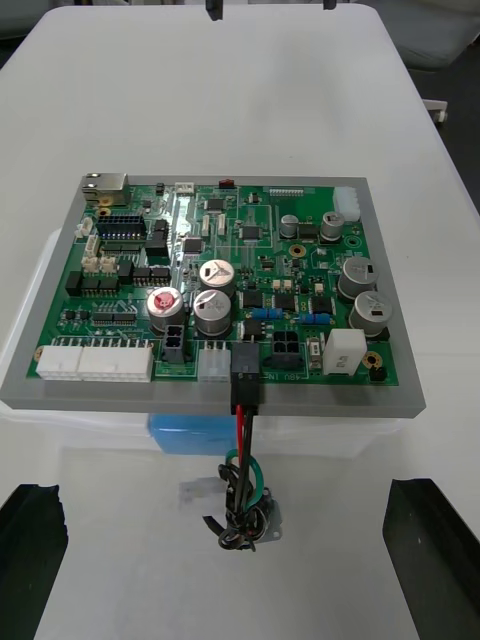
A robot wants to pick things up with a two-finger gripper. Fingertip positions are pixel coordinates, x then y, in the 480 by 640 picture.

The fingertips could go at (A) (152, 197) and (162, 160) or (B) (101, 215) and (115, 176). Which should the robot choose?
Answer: B

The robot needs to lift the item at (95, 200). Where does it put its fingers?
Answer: [[69, 208], [147, 184]]

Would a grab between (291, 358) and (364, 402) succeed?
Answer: No

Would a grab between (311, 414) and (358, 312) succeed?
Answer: Yes

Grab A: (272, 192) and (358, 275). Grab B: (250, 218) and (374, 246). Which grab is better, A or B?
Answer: B

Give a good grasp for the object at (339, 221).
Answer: [[275, 215], [350, 249]]

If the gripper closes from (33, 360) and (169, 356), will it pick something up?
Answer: No

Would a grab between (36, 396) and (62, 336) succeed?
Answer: Yes

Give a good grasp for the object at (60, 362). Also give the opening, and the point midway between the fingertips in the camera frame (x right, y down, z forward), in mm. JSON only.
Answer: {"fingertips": [[108, 419], [126, 309]], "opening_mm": 58, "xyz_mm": [-55, 19, 183]}

